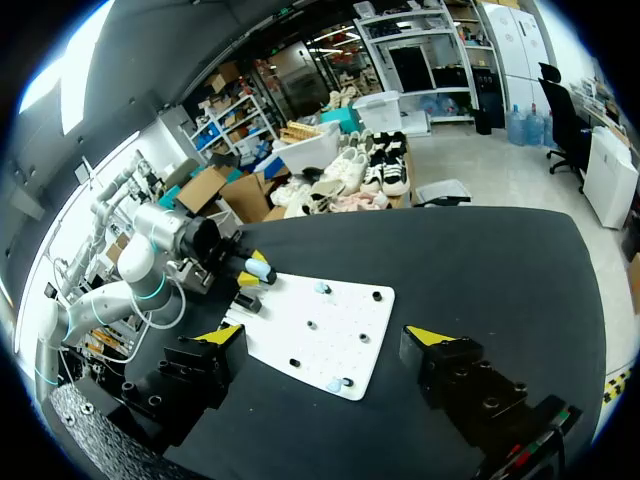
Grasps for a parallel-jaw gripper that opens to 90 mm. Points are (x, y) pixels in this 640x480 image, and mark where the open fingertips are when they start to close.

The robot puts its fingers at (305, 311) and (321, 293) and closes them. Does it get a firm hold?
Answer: No

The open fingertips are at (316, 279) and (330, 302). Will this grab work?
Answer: Yes

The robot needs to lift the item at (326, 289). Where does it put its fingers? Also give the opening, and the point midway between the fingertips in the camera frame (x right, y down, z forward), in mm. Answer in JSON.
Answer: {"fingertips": [[315, 299], [331, 281]], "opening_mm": 37, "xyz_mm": [-2, 60, 321]}

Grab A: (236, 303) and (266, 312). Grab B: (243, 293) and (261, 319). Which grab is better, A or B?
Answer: A

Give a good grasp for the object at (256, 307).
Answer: [[236, 305], [269, 306]]

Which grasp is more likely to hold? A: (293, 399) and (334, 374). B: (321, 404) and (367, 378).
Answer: B

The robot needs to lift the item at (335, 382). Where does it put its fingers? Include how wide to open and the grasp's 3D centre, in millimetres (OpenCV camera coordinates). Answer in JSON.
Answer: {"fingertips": [[337, 401], [346, 372]], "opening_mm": 38, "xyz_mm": [20, 159, 209]}

